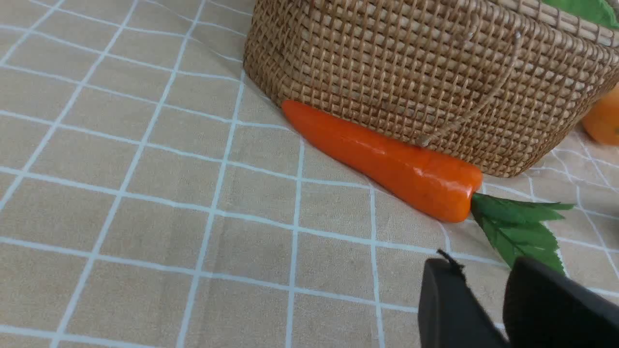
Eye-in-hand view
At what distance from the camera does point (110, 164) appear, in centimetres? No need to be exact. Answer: Depth: 26cm.
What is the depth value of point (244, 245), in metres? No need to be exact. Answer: I'd estimate 0.25m.
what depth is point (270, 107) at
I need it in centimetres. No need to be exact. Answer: 35cm or so.
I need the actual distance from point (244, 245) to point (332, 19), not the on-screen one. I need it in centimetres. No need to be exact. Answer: About 14cm apart.
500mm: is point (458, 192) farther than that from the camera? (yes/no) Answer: No
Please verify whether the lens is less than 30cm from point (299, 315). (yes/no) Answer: Yes
